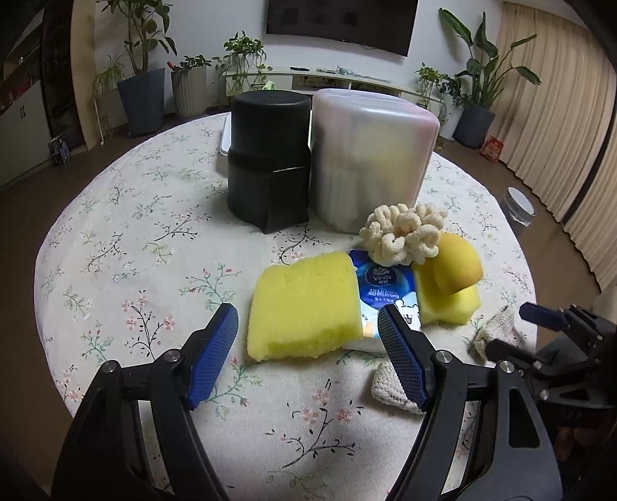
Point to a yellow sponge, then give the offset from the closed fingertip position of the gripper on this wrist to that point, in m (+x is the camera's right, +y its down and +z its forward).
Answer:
(305, 305), offset (-0.001, 0.000, 0.006)

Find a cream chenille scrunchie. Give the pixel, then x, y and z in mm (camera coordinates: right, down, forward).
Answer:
(401, 235), at (61, -7, 144)

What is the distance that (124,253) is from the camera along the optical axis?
181 millimetres

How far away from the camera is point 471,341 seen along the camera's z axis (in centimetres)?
15.8

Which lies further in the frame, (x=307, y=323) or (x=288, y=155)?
(x=288, y=155)

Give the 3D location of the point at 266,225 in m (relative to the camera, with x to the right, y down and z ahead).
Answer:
(-0.037, -0.019, 0.215)

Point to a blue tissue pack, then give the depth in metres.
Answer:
(386, 293), 0.156 metres

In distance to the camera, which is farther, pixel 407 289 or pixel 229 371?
pixel 407 289

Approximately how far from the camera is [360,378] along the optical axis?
0.138 m

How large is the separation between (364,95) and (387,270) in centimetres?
15.8

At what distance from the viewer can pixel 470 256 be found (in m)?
0.140

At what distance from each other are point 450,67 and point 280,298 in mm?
2958

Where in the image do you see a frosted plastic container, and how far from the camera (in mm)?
(370, 162), 176 mm

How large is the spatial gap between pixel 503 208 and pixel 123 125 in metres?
2.984

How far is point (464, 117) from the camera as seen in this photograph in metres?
1.833

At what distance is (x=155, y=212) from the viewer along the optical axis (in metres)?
0.222

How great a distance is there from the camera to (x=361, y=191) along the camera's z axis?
0.196 m

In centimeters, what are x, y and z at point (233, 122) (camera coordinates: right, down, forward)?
(-6.2, -10.5, 17.5)

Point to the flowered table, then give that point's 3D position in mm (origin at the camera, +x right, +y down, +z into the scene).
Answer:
(135,239), at (-172, -7, 194)

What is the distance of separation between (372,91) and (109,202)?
2.297 meters

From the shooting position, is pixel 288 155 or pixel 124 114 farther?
pixel 124 114

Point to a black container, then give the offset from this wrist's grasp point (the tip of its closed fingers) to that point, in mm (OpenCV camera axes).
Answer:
[270, 162], offset (-29, -104, 55)

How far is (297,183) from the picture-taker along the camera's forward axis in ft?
0.670
